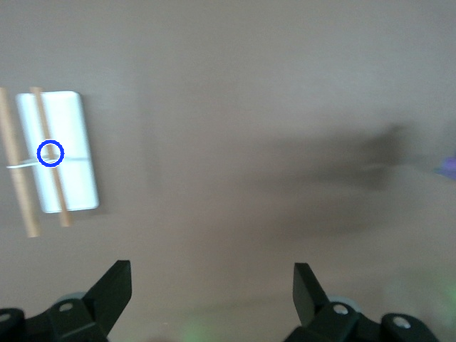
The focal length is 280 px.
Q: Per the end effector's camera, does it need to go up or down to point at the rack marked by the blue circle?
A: up
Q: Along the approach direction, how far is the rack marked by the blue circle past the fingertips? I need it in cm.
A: 30.3 cm
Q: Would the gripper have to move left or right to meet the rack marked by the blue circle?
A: left
